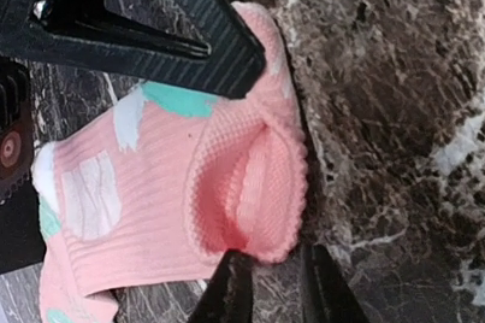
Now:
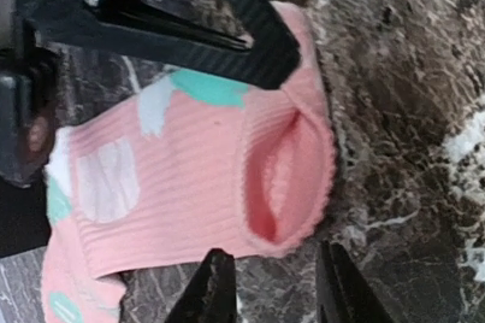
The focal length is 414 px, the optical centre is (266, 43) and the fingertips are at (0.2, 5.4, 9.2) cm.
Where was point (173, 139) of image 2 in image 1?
[148, 153]
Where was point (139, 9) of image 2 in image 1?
[99, 18]
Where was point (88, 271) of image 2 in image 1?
[78, 289]
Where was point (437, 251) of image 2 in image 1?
[429, 273]
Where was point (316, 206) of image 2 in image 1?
[288, 230]
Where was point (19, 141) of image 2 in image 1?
out of view
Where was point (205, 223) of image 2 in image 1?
[180, 242]
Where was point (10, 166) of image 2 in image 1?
out of view
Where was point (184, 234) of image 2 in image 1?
[165, 252]
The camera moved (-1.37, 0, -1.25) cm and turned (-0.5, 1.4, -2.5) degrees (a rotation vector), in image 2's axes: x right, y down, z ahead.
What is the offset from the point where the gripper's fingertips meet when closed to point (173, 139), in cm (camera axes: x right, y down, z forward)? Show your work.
In image 1: (148, 153)
Lens distortion: too large to triangulate
Depth ≈ 17.3 cm
Right of the camera = (x - centre x) * depth / focal length = (173 - 266) * 17.3 / 414 = -3.9 cm
Down from the camera = (y - centre y) * depth / focal length = (139 - 43) * 17.3 / 414 = 4.0 cm
Offset = (right, down, depth) - fingertips = (-3.9, 4.0, 17.3) - (0.2, 5.4, 9.2) = (-4.1, -1.4, 8.1) cm
Is that point where the fingertips would close? no
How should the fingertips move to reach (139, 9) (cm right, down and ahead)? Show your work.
In image 1: (99, 18)
Lens distortion: too large to triangulate
Depth ≈ 13.6 cm
Right of the camera ≈ -4.4 cm
Down from the camera ≈ -1.2 cm
Offset = (right, down, depth) - fingertips = (-4.4, -1.2, 13.6) - (0.2, 5.4, 9.2) = (-4.6, -6.6, 4.4) cm
Is that point where the fingertips would close? no
